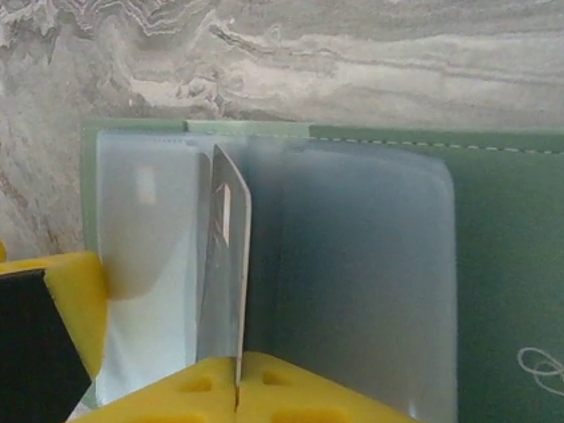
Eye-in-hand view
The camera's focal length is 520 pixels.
is the point at (193,234) closer than 20 centimeters to the camera
Answer:
yes
What's the depth to the point at (77,53)? Roughly is fine.
Answer:
I'd estimate 20 centimeters.
Which one's nearer, the point at (35,272) or the point at (139,258)?
Answer:
The point at (35,272) is closer.
does the point at (249,293) sit further than 6.2 centimeters away from the lens
Answer:
yes
For the log: distance between the point at (193,234) and the point at (35,272)? Roughly is fine.
Answer:
Somewhere around 4 centimeters.
In this picture, how far from the camera is the point at (257,397)? Roughly is fine.
Answer:
8 centimeters from the camera.
Need depth of the point at (551,80) from the camera. Roughly is fine.
Answer:
Estimated at 8 centimeters.
